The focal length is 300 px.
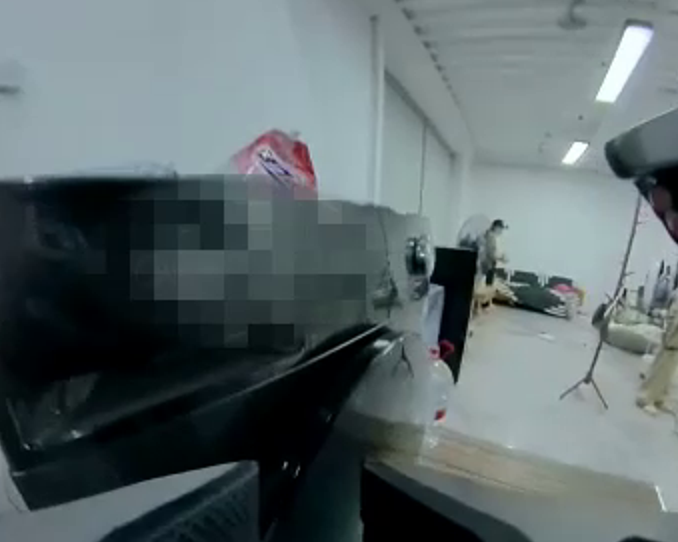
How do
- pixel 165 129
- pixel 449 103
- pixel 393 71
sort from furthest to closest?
1. pixel 449 103
2. pixel 393 71
3. pixel 165 129

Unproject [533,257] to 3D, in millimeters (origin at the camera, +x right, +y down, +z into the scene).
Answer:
(3536, -332, 5118)

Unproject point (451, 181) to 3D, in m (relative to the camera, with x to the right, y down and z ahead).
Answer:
(1.956, -1.596, 5.172)

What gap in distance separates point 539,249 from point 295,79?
5.366m

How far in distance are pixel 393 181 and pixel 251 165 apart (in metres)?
2.507

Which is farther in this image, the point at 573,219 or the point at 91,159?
the point at 573,219

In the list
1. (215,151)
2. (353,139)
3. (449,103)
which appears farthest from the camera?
(449,103)

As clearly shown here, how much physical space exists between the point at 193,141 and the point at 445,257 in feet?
6.064

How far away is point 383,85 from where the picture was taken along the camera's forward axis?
6.854 ft

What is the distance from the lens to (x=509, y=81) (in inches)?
114.92

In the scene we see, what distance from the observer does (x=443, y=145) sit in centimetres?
452.9

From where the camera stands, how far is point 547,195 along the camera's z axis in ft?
16.462

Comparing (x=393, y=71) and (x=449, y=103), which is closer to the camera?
(x=393, y=71)

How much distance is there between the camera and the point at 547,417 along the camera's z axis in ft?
5.827

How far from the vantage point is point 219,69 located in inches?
38.10

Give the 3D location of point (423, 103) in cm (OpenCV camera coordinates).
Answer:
(99.3, -197.8, 335.7)

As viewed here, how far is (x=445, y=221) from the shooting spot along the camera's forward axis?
197.33 inches

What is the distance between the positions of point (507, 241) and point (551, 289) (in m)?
1.156

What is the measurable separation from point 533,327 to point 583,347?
822mm

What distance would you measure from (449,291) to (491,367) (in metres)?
1.022

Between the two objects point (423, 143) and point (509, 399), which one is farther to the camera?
point (423, 143)

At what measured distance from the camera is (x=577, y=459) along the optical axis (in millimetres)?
1321

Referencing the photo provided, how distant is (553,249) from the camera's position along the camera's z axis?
4.969 m
